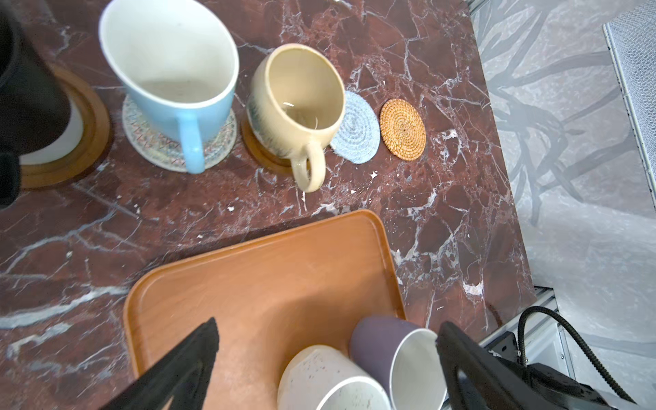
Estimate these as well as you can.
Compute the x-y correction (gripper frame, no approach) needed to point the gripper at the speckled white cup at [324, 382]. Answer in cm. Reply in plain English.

To line the gripper up with the speckled white cup at [324, 382] in its own frame, it should move 0.1 centimetres left and 13.2 centimetres down.

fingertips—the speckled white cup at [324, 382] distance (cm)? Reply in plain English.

The gap between the jaw tips and the speckled white cup at [324, 382] is about 14.2 centimetres.

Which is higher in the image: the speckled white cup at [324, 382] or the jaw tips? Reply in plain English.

In the image, the jaw tips appear higher than the speckled white cup at [324, 382].

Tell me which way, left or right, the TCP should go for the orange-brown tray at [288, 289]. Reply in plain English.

In this image, the orange-brown tray at [288, 289] sits on the gripper's left.

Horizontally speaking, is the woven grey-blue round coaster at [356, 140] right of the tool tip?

Yes.

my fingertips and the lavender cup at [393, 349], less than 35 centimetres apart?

Yes.

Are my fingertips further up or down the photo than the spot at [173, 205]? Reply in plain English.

The fingertips are further down in the photo.

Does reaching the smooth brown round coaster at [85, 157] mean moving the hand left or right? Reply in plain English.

To grasp the smooth brown round coaster at [85, 157], the jaws have to slide left.

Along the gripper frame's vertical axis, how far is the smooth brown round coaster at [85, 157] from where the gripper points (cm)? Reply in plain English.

For the arm to point straight at the smooth brown round coaster at [85, 157], its up/down shift in gripper coordinates is 3.0 centimetres up.

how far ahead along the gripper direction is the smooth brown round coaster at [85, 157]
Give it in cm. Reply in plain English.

Along the gripper's pointing direction, the smooth brown round coaster at [85, 157] lies ahead of the fingertips by 14.6 centimetres.

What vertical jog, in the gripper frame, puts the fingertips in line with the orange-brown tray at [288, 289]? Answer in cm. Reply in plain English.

For the arm to point straight at the orange-brown tray at [288, 289], its up/down shift in the gripper's frame is 12.5 centimetres down.

